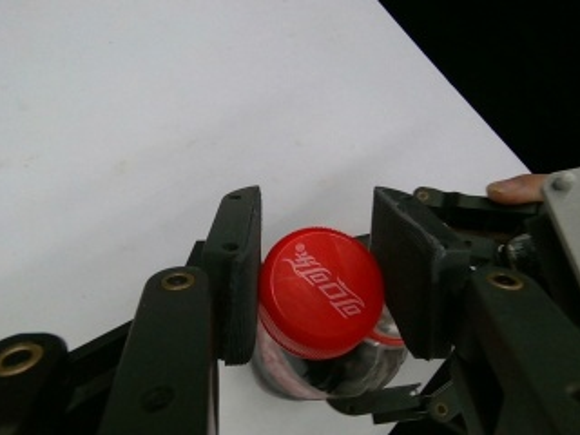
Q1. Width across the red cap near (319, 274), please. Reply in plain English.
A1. About 27 mm, judging by the image.

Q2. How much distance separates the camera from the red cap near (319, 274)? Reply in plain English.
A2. Depth: 86 mm.

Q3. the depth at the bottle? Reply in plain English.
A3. Depth: 83 mm.

